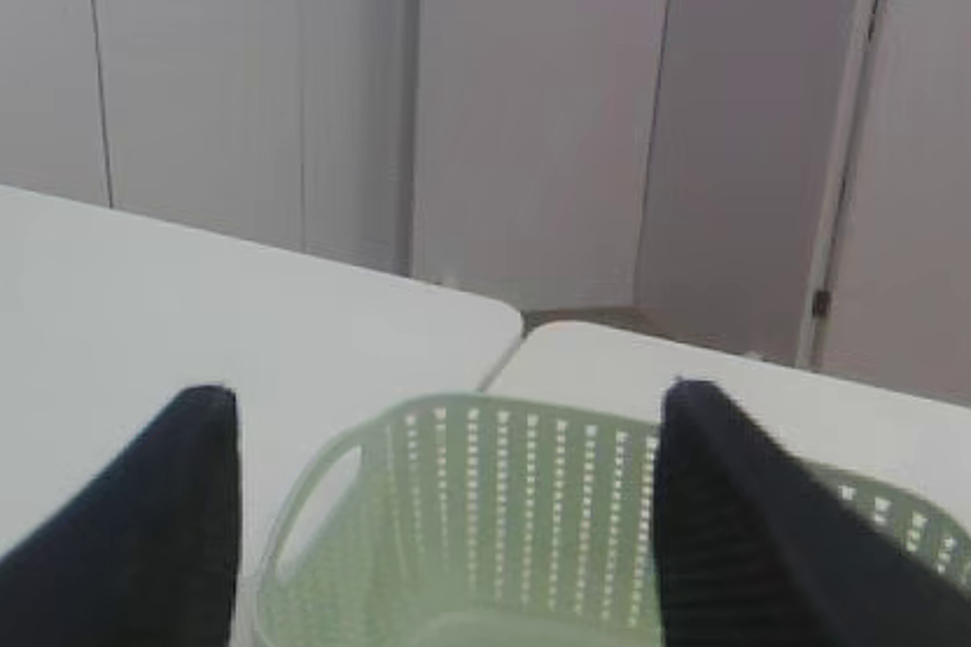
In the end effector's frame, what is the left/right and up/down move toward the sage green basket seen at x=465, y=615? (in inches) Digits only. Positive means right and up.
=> [0.4, -10.1]
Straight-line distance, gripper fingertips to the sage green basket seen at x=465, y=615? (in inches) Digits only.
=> 14.4
